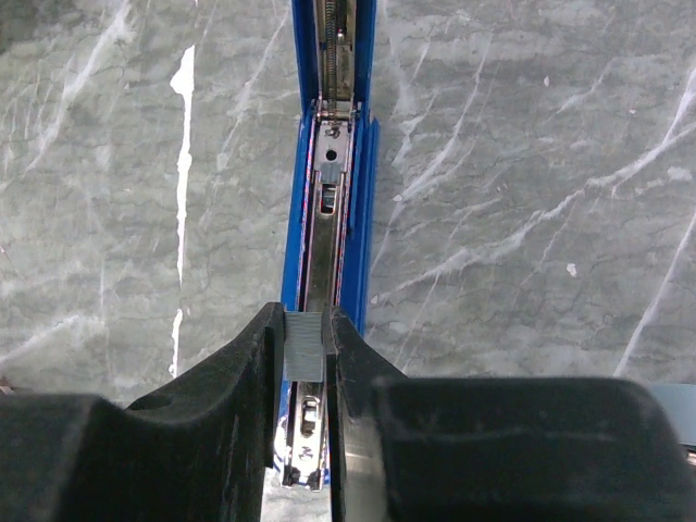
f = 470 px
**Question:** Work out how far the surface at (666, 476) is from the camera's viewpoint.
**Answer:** 3.1 centimeters

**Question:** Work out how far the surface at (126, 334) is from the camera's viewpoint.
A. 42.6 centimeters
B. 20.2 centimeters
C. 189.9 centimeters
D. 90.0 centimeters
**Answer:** B.

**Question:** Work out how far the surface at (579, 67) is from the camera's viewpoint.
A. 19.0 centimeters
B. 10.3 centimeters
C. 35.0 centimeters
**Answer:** A.

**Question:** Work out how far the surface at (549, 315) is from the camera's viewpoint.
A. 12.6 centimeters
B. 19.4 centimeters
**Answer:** B.

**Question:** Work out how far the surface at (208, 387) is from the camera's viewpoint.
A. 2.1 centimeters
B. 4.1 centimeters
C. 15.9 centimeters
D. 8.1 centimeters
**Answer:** D.

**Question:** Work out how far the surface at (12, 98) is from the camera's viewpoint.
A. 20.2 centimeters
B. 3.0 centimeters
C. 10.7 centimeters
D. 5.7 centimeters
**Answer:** A.

